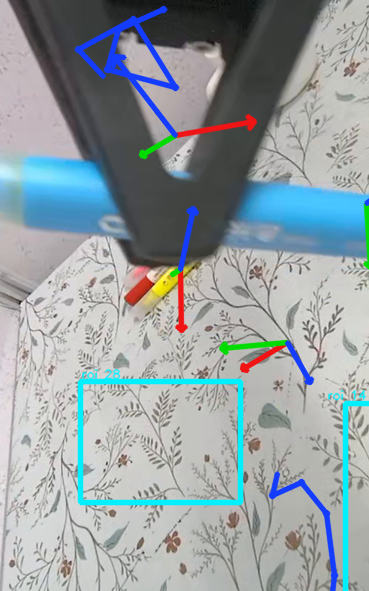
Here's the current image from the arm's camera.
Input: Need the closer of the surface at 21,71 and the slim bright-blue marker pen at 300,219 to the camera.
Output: the slim bright-blue marker pen at 300,219
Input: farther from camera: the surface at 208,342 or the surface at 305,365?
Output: the surface at 208,342
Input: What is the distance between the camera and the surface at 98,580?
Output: ~0.446 metres
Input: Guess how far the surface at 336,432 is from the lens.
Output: ~0.347 metres
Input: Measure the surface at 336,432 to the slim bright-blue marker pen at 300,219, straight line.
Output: ~0.273 metres
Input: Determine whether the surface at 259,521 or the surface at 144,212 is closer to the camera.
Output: the surface at 144,212
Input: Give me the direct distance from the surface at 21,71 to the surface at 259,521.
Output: ~0.606 metres
